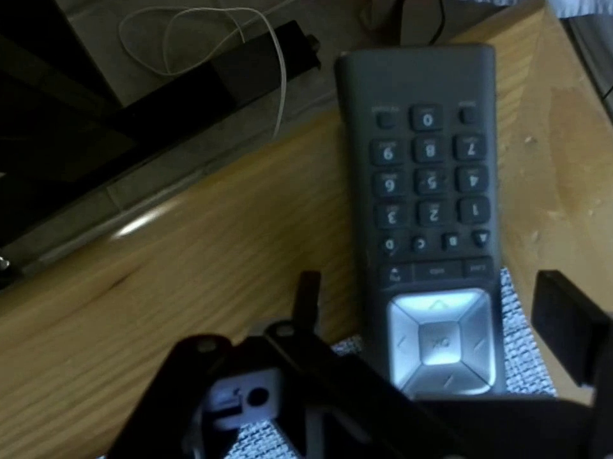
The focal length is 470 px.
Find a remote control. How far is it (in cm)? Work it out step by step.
Pixel: (416, 91)
Opposite edges: (355, 225), (497, 220)
Size in the image = sqrt((497 - 355)^2 + (225 - 220)^2) = 142 px
Actual size: about 4.5 cm
Depth = focal length * actual size / size in the image = 470 * 4.5 / 142 = 14.9 cm
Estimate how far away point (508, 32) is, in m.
0.175
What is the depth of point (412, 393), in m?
0.149
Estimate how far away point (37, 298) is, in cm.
15.8
